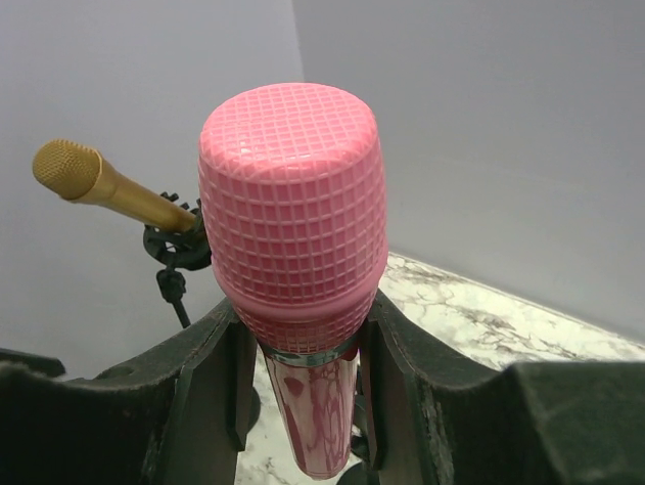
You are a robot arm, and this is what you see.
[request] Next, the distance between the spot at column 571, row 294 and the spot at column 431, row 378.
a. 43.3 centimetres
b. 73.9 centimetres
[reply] b.
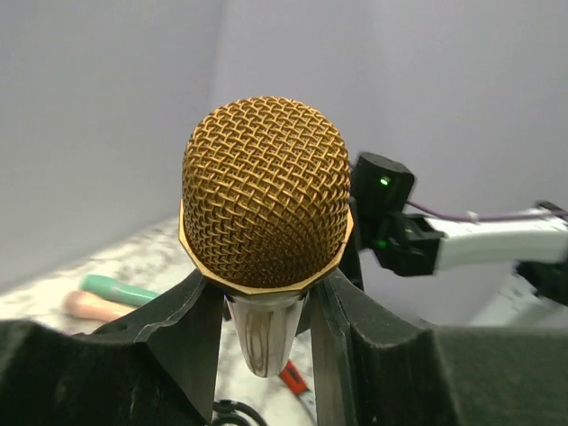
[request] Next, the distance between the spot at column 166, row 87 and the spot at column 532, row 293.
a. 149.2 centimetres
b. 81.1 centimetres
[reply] b.
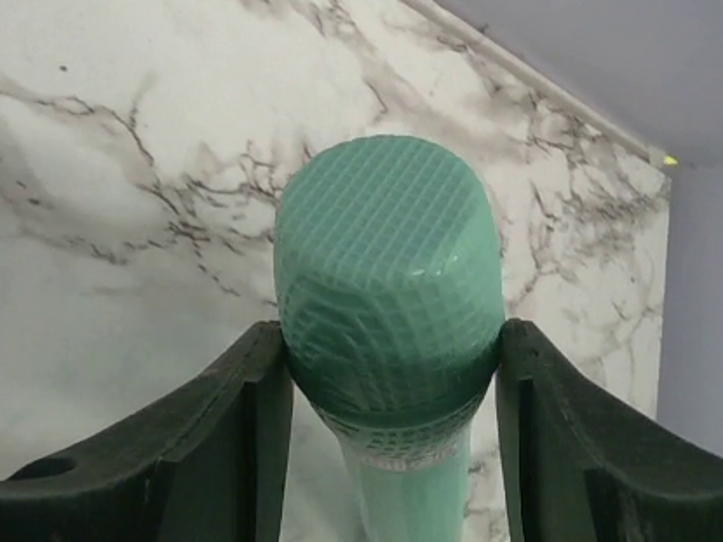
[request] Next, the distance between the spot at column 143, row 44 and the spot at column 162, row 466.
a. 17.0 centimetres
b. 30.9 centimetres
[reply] a.
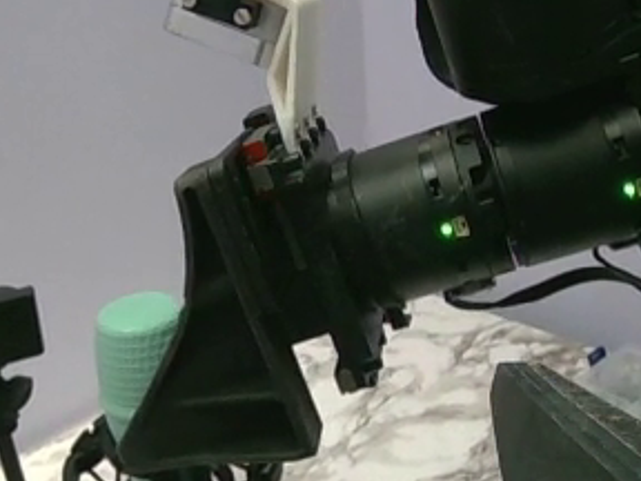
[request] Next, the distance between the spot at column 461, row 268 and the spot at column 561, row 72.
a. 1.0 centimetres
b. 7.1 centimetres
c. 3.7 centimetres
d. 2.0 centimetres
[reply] b.
